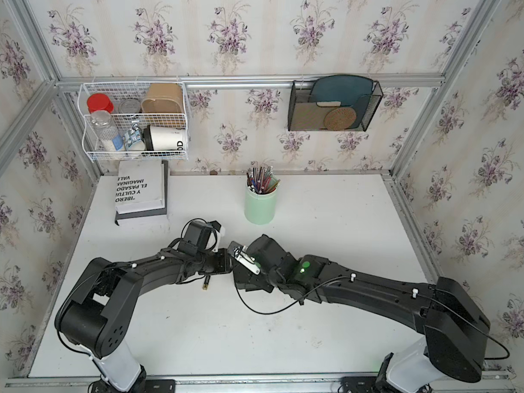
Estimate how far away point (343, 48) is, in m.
0.922
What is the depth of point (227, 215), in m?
1.095
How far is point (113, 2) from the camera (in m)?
0.825
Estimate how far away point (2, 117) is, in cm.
78.9
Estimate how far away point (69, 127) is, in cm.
105.9
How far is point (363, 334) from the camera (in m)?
0.835
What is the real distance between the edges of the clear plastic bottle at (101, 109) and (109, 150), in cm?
11.7
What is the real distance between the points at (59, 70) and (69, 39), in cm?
11.0
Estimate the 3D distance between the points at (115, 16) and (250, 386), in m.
1.025
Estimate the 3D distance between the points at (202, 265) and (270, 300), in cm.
25.0
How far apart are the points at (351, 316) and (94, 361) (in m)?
0.662
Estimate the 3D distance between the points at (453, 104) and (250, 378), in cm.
98.9
